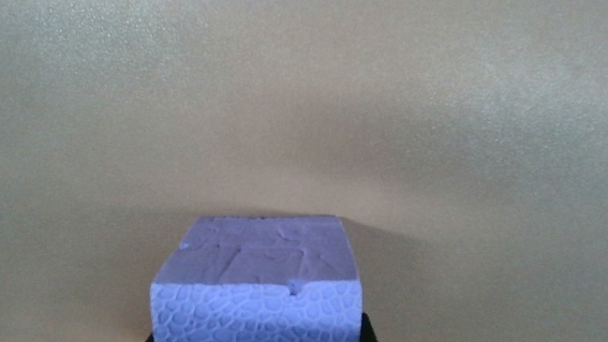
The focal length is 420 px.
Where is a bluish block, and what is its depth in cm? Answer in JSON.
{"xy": [257, 295], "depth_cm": 11.6}
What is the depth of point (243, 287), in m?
0.116
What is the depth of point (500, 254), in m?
0.172
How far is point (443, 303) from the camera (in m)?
0.178
